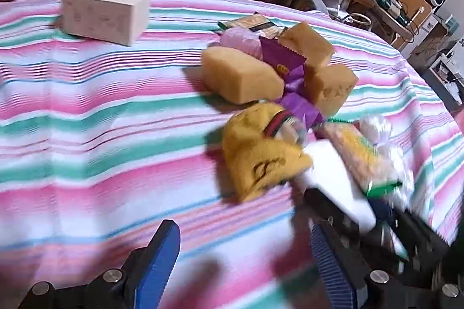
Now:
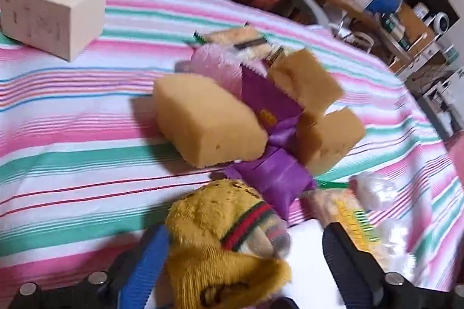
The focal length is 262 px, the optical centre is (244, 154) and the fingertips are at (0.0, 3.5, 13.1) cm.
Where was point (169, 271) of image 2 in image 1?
[228, 164]
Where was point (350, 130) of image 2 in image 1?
[345, 76]
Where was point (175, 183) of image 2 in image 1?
[224, 117]
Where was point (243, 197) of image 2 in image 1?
[274, 106]
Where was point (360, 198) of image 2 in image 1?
[363, 132]
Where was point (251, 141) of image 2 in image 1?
[273, 82]
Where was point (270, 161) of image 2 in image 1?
[287, 98]
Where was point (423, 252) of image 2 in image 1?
[424, 178]
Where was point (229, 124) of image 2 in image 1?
[258, 70]
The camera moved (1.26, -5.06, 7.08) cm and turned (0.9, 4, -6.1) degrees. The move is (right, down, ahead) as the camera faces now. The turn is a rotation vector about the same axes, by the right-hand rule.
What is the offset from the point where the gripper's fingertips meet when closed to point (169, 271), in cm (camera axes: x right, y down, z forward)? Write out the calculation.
In image 1: (228, 164)
Lens distortion: too large to triangulate
Depth by eye ≈ 11.4 cm
Right of the camera ≈ -3.6 cm
Down from the camera ≈ 5.7 cm
Offset = (right, down, depth) − fingertips = (-3.6, 5.7, 11.4) − (0.0, 3.5, 13.1) = (-3.6, 2.2, -1.7) cm
Is that point where the fingertips would close? maybe
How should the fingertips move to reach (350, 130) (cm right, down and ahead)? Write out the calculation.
In image 1: (345, 76)
Lens distortion: too large to triangulate
Depth by eye ≈ 20.2 cm
Right of the camera ≈ 8.7 cm
Down from the camera ≈ -1.9 cm
Offset = (right, down, depth) − fingertips = (8.7, -1.9, 20.2) − (0.0, 3.5, 13.1) = (8.7, -5.4, 7.1) cm
Is that point where the fingertips would close? no
